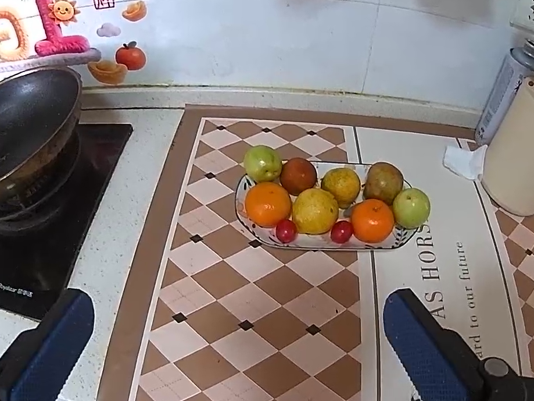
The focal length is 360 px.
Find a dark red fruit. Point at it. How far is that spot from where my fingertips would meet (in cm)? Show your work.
Where the fingertips would meet: at (236, 279), depth ≈ 13.1 cm
Dark red fruit: at (298, 174), depth ≈ 50.2 cm
Ahead = object depth − fingertip depth = 50.2 − 13.1 = 37.1 cm
Right of the fingertips ≈ 8.8 cm
Down from the fingertips ≈ -5.2 cm
Distance = √(ahead² + right² + down²) = √(37.1² + 8.8² + (-5.2)²) = 38.5 cm
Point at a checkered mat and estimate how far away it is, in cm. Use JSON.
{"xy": [246, 316], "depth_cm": 42.7}
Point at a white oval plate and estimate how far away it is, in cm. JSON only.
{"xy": [400, 243], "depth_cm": 45.2}
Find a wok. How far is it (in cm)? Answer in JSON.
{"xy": [5, 141], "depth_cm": 56.7}
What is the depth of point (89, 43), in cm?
61.6
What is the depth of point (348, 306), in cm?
42.8
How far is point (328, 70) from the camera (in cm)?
62.0
